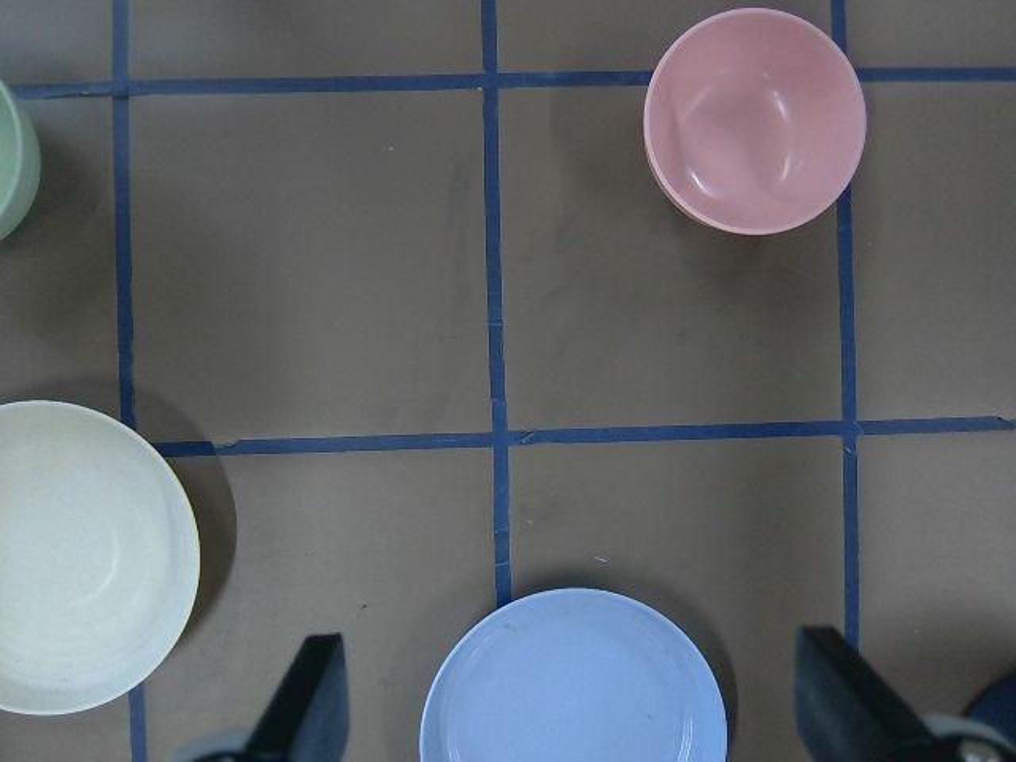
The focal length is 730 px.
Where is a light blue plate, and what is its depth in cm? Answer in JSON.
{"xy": [573, 675], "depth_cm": 49.4}
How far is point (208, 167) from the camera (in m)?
0.486
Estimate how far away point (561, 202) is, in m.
0.492
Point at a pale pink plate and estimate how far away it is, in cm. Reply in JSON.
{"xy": [753, 126], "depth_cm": 48.8}
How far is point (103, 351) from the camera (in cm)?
48.5
